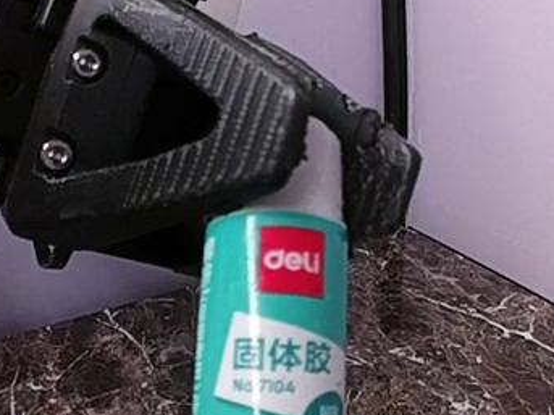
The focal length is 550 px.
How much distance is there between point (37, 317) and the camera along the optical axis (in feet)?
2.404

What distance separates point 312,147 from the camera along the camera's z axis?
0.084 metres

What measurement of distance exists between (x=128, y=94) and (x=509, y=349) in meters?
0.601

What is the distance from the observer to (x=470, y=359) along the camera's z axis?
1.919ft

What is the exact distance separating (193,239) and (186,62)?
2.23 inches

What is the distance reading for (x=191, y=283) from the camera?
80.4 cm

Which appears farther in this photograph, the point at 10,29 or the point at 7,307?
the point at 7,307

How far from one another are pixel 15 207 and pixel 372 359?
1.769ft

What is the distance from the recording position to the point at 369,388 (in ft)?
1.817

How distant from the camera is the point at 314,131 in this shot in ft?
0.281

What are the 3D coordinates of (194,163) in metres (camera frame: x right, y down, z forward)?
(-0.013, -0.007, 0.085)

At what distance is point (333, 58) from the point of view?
86.0 centimetres

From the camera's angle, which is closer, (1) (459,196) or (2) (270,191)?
(2) (270,191)

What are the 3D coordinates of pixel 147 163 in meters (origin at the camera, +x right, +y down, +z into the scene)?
(-0.022, -0.008, 0.093)

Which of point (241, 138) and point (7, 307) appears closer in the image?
point (241, 138)

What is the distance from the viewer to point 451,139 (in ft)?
2.759

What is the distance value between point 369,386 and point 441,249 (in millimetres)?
355

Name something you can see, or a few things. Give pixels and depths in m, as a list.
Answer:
- glue stick (270,396): 0.070 m
